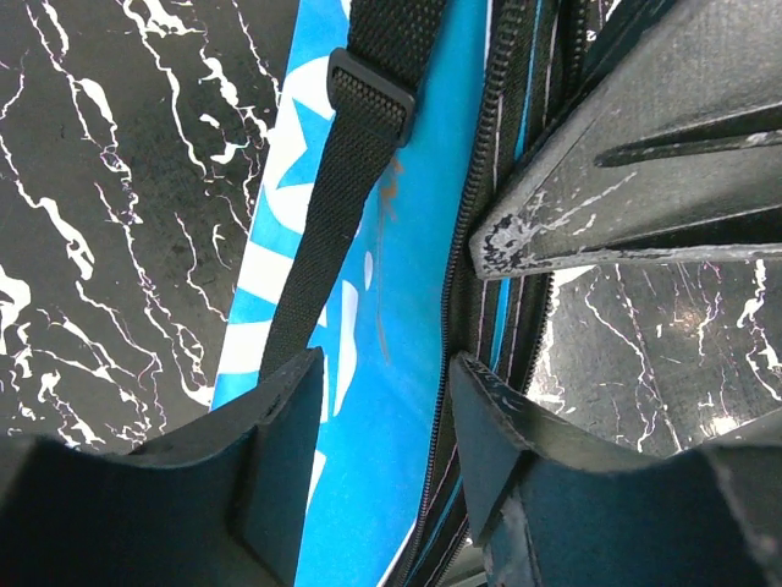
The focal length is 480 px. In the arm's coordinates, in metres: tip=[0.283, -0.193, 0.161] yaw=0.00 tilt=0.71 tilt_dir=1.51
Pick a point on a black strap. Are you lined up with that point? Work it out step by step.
Black strap: pixel (375, 76)
Spot straight below the gripper: (376, 291)
Gap right in the picture ≈ -0.005 m
Gap up in the picture ≈ 0.076 m
Picture right, in the arm's axes = (cos(yaw), sin(yaw)) = (cos(0.00), sin(0.00)) = (1.000, 0.000)
Picture up, in the arm's axes = (-sin(yaw), cos(yaw)) = (0.000, 1.000)
Move = gap right × picture right + gap up × picture up = -0.005 × (1.000, 0.000) + 0.076 × (0.000, 1.000) = (-0.005, 0.076) m
Target = tip + move = (0.283, -0.193) + (-0.005, 0.076) = (0.278, -0.117) m
Distance to move = √((-0.005)² + 0.076²) = 0.076 m
Lined up (within 0.02 m)? 0.076 ≥ 0.02, so no
